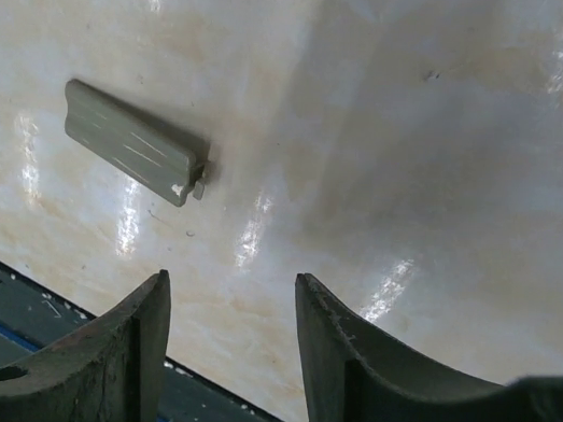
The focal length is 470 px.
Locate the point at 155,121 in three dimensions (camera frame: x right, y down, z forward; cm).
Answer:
(-4.3, -3.1, 15.7)

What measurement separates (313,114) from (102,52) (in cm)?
7.2

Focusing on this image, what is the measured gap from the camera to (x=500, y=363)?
167mm

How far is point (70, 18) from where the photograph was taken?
0.473 feet

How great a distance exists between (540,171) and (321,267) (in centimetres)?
7.5

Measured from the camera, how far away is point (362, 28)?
0.391ft

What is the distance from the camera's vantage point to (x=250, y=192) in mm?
160

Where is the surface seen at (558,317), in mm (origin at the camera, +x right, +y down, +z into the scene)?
(85, 33, 149)

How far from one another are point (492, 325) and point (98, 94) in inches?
6.10

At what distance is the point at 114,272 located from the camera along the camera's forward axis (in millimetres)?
215

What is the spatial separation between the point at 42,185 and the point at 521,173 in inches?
7.16

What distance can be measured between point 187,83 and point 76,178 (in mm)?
74

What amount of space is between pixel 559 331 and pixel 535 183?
0.055 metres

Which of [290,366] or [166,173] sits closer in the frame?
[166,173]

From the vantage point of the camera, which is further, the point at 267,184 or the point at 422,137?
the point at 267,184

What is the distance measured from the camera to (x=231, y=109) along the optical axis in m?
0.144

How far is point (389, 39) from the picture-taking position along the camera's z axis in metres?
0.119

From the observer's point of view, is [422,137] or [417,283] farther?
[417,283]

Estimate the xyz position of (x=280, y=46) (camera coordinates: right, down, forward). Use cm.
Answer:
(-0.1, -4.5, 12.8)

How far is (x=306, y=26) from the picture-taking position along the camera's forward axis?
0.403 ft

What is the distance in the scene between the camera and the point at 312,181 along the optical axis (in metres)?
0.150

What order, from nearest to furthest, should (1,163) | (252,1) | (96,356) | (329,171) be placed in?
(96,356), (252,1), (329,171), (1,163)

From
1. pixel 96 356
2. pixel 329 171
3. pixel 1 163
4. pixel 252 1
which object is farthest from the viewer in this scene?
pixel 1 163
